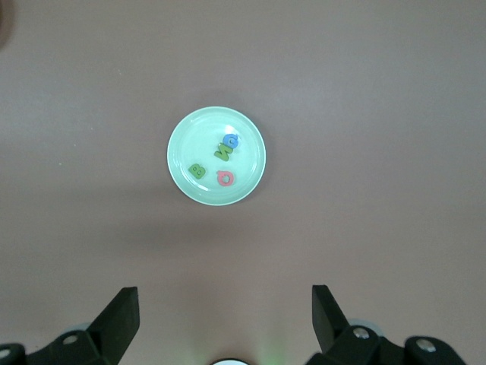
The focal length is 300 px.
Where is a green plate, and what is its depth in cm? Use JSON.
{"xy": [216, 156], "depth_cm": 61.2}
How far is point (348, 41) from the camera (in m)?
0.575
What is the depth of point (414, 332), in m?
0.673
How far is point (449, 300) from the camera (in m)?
0.659
